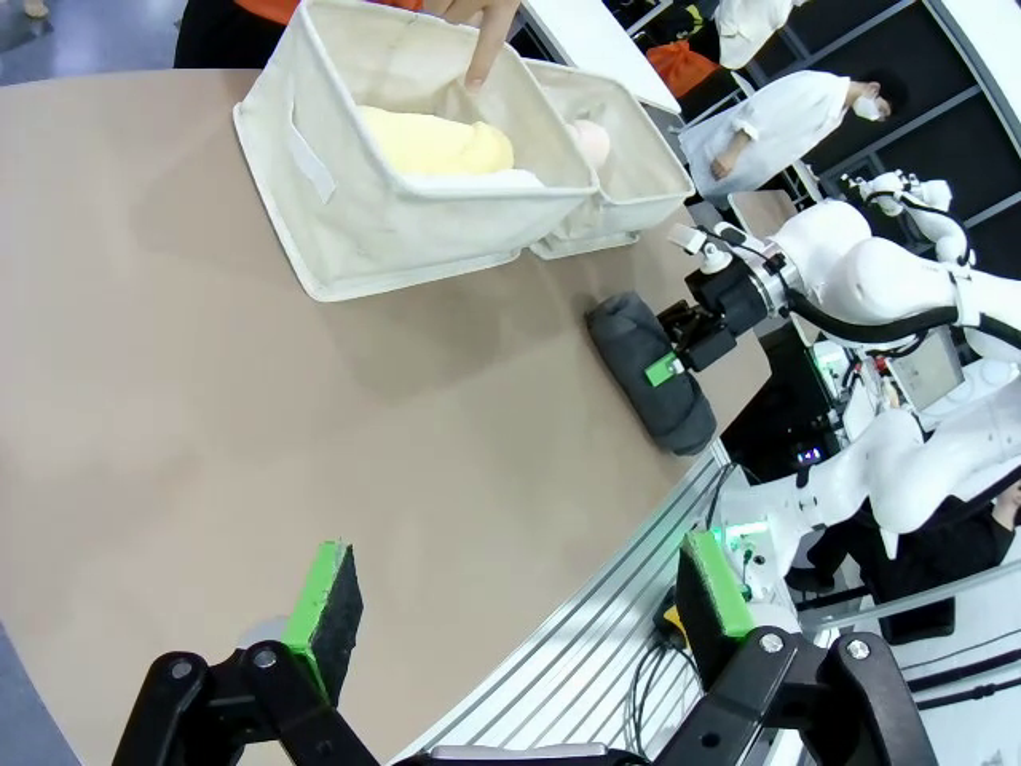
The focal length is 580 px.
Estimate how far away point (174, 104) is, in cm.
40.4
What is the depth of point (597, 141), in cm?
75.5
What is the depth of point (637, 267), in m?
0.835
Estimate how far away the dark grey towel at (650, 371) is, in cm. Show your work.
Physical size ≈ 21.3 cm
Edge pixels: (606, 300), (699, 450)
Size in pixels = √((699 - 606)² + (450 - 300)²) = 176 px
Distance from the camera = focal length × physical size / size in pixels = 580 × 21.3 / 176 = 70.2 cm
